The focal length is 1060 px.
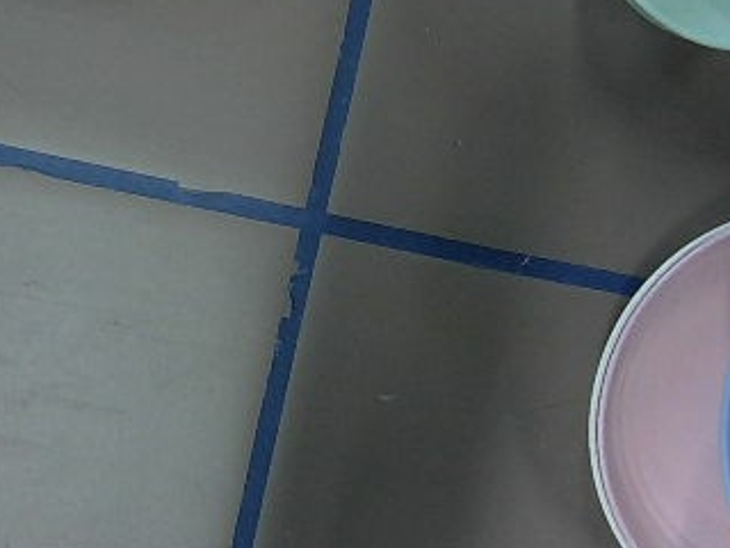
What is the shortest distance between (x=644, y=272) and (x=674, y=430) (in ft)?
0.245

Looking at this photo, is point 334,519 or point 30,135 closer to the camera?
point 30,135

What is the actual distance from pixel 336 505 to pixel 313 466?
0.070 feet

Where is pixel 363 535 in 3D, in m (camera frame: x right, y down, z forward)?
(-0.001, 0.122, 0.506)

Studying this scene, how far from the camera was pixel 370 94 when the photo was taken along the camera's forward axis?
48.2cm

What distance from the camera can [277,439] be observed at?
0.496 meters

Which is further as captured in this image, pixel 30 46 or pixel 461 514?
pixel 461 514

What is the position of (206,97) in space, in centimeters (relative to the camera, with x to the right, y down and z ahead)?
(-7.2, -8.1, 47.5)

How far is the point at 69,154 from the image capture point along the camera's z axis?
0.473 metres

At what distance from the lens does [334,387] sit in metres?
0.496

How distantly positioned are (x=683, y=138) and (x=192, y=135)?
229 millimetres

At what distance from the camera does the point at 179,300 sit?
48.5 cm

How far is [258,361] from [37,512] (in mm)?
123

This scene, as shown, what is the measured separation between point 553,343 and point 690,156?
0.109 metres

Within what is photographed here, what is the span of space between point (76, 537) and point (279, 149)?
0.664ft

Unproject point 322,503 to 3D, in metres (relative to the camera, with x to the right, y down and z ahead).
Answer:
(-0.020, 0.107, 0.502)

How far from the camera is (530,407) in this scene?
1.660ft

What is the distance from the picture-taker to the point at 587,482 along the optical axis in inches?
20.20

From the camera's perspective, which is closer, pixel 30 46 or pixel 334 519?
pixel 30 46

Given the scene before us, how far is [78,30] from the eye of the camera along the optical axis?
467 millimetres

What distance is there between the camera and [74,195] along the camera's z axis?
0.475 metres
